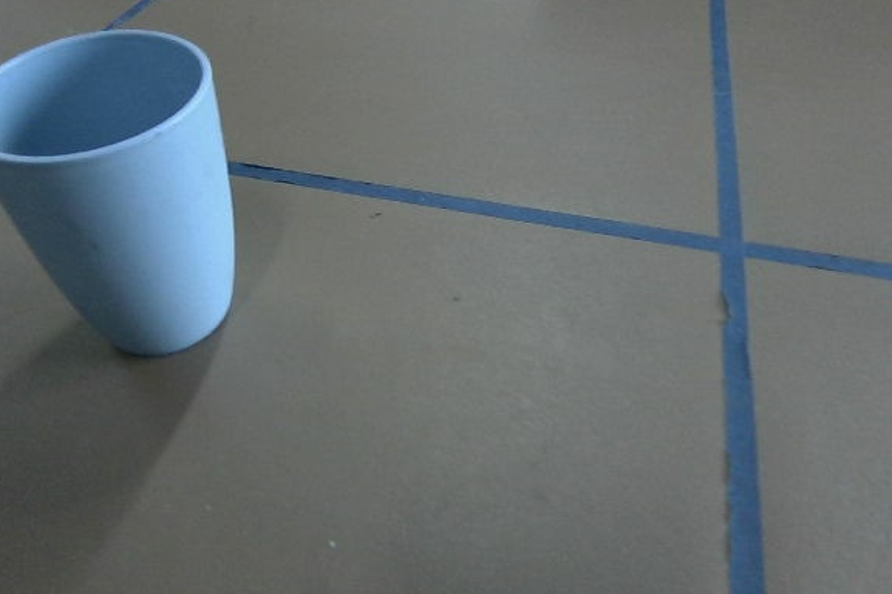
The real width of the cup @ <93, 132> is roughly 74 millimetres.
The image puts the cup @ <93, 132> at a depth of 279 millimetres.
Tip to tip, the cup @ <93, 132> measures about 122 millimetres.
